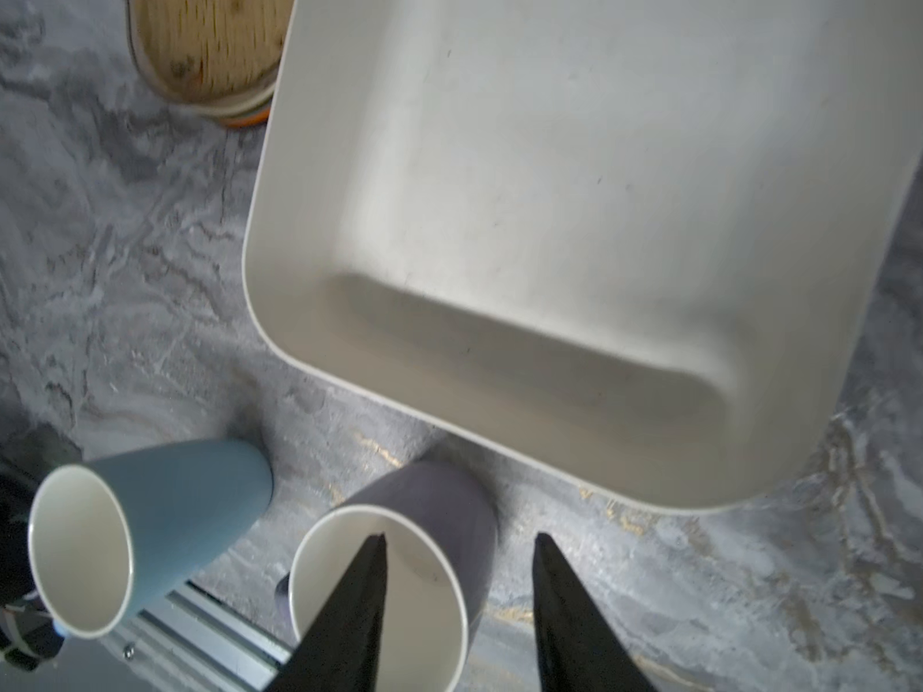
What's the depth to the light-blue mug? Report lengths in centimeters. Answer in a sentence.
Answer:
The depth is 19.5cm.
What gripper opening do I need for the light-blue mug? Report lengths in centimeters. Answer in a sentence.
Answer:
It's about 7.7cm across.
